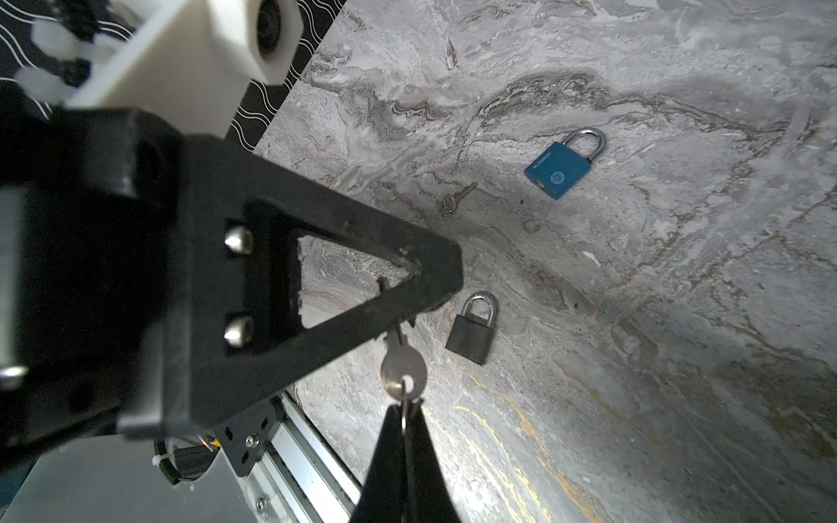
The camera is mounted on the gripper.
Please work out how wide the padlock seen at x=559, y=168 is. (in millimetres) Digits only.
36
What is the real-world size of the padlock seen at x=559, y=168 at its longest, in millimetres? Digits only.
68
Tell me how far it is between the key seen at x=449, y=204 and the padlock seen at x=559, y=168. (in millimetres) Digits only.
100
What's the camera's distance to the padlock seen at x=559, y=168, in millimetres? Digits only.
241
